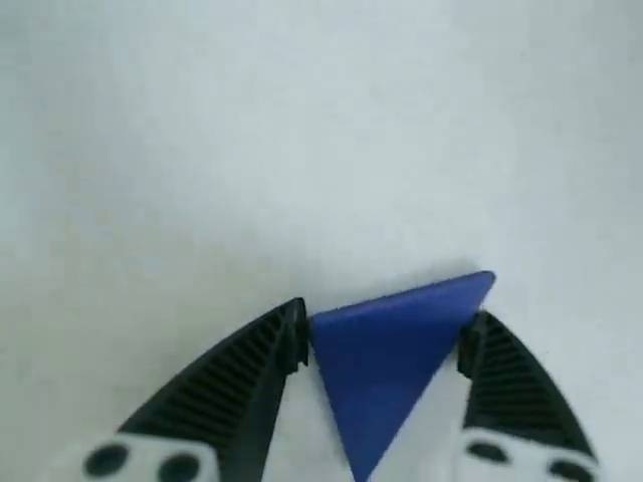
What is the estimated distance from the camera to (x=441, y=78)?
116 mm

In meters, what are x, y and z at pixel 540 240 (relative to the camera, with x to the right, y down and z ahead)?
(0.061, 0.002, 0.124)

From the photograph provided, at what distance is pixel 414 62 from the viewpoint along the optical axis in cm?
11.6

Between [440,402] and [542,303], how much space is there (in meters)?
0.039

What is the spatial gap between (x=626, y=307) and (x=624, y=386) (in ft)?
0.074

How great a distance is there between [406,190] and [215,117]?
0.054m

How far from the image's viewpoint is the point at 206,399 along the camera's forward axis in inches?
3.52

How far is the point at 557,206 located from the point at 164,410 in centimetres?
11.0

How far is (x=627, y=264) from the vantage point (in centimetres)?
12.6

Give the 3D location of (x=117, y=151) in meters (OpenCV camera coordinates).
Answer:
(-0.053, -0.022, 0.122)

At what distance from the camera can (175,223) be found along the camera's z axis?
0.412 ft

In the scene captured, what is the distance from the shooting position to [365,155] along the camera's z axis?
12.2cm

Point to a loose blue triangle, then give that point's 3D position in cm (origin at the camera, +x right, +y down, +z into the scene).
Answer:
[392,351], at (2.0, 3.0, 11.7)

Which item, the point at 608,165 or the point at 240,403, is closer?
the point at 240,403

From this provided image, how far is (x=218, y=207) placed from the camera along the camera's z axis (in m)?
0.126

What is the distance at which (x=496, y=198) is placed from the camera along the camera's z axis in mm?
122

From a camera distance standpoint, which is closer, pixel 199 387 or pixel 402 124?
pixel 199 387
